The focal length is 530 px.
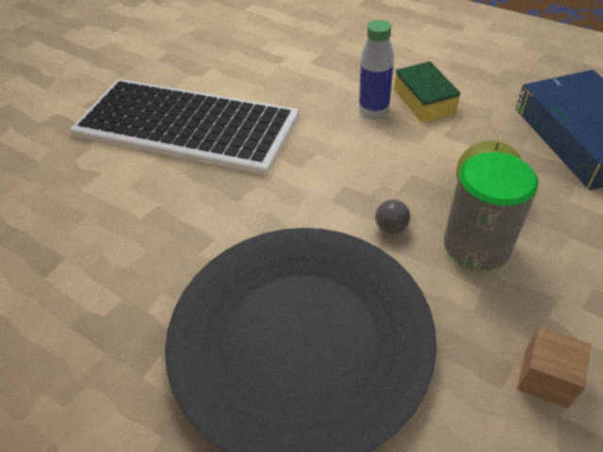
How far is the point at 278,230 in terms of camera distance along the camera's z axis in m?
0.597

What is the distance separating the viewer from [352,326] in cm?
53.0

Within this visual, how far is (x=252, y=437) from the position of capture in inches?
17.84

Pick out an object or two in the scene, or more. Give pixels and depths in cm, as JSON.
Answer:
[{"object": "plate", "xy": [301, 345], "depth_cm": 52.0}, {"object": "can", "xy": [489, 209], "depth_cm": 49.9}, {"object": "keyboard", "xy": [189, 125], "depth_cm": 73.5}, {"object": "sponge", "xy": [426, 91], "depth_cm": 72.8}]

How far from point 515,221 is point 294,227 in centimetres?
24.4

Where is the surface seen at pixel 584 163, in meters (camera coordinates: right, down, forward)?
(0.340, -0.075, 0.636)

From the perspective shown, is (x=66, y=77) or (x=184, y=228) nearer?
(x=184, y=228)

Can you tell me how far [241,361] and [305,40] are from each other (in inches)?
23.37

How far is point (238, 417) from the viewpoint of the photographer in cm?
46.8

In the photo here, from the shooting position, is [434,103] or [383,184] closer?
[383,184]

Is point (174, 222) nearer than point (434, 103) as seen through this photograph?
Yes

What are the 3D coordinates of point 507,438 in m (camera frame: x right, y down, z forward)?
(0.177, 0.183, 0.456)

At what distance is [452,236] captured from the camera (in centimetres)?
56.2

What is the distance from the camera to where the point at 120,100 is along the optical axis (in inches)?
30.82

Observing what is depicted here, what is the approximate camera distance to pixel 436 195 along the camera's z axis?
25.52 inches

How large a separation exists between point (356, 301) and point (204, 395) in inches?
6.98

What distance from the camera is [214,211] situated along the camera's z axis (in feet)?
2.129

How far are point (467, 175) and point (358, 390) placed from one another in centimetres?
22.9
